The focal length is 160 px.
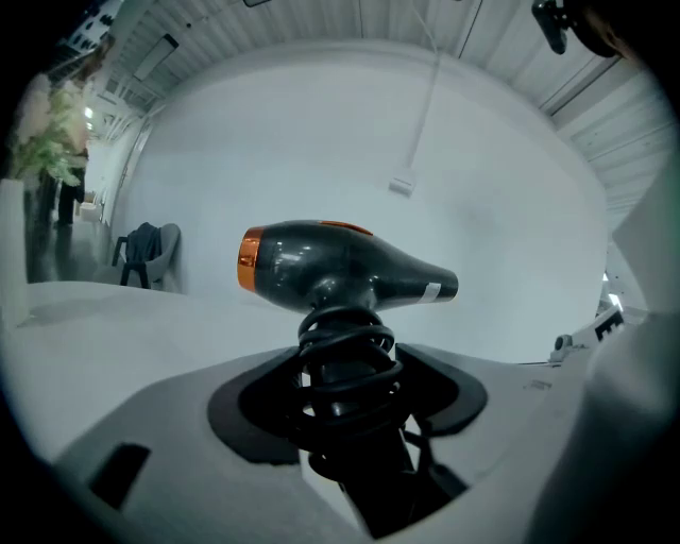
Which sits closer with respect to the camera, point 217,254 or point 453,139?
point 453,139

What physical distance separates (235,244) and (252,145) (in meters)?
0.544

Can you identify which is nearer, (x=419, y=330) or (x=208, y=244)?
(x=419, y=330)

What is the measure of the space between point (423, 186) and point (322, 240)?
64.7cm

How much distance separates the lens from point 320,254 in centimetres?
10.9

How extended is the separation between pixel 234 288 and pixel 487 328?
46.56 inches

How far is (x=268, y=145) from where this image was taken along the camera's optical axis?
641 mm

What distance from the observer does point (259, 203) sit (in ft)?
2.158

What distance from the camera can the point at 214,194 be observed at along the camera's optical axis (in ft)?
2.278

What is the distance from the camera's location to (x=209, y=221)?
2.309 ft

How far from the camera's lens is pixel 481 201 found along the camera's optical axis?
1.739ft

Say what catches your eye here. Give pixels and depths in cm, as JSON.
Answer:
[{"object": "dryer", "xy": [341, 266], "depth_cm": 11.0}]

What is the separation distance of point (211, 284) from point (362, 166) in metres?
0.935

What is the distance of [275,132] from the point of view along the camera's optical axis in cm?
63.3

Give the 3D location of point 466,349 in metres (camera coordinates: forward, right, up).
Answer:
(0.558, 0.543, -0.345)

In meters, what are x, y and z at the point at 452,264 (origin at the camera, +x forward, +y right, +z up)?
(0.561, 0.430, 0.025)

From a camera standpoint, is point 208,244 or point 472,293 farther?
point 208,244

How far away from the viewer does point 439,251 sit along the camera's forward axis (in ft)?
1.860
